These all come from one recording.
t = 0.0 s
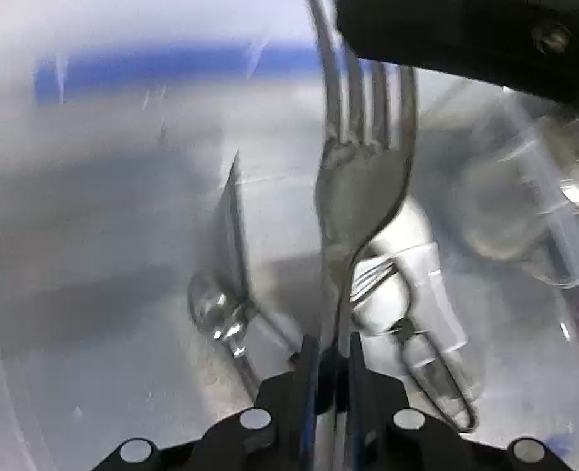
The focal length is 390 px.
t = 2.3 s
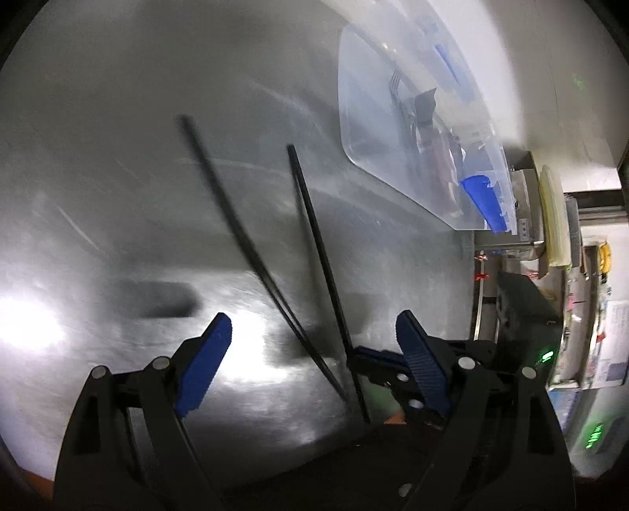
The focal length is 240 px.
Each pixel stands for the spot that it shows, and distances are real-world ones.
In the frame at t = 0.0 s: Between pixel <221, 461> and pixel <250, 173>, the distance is twelve inches.
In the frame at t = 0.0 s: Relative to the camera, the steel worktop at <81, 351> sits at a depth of nine inches.
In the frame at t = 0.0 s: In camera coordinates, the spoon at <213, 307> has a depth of eleven inches.
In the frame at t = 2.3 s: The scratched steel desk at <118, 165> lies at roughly four inches from the camera.
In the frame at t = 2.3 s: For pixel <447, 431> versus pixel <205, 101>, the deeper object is pixel <205, 101>.
